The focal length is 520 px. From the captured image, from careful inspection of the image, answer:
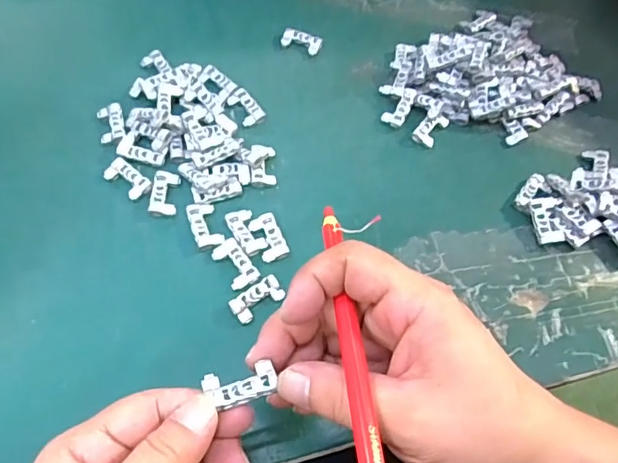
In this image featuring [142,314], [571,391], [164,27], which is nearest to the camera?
[142,314]

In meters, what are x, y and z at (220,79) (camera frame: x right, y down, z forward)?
(-0.064, -0.110, 0.374)

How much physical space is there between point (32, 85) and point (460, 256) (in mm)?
318

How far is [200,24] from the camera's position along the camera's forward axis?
0.410 metres

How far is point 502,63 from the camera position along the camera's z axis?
1.240 ft

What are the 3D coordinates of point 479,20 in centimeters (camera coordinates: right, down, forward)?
(14.0, -17.3, 42.4)

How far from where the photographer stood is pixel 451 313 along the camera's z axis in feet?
0.643

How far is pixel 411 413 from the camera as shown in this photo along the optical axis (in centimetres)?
18.5

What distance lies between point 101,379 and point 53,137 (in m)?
0.173

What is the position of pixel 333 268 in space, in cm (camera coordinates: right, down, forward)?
(1.0, 1.5, 20.5)

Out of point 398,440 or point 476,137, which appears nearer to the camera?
point 398,440

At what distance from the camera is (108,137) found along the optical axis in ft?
1.124

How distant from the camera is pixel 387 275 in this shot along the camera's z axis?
7.91 inches

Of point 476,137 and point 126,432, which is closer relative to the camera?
point 126,432

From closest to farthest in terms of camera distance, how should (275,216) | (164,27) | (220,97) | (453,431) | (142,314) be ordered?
(453,431) → (142,314) → (275,216) → (220,97) → (164,27)

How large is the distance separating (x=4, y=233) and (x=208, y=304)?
5.28 inches

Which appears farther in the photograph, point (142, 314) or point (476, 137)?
point (476, 137)

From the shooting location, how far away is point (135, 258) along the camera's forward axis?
30.8 cm

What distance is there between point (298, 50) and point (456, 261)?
0.202 metres

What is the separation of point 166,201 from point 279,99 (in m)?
0.115

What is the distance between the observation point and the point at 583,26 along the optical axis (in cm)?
43.6

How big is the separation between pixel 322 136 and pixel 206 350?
0.548 ft

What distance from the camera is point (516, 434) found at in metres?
0.187
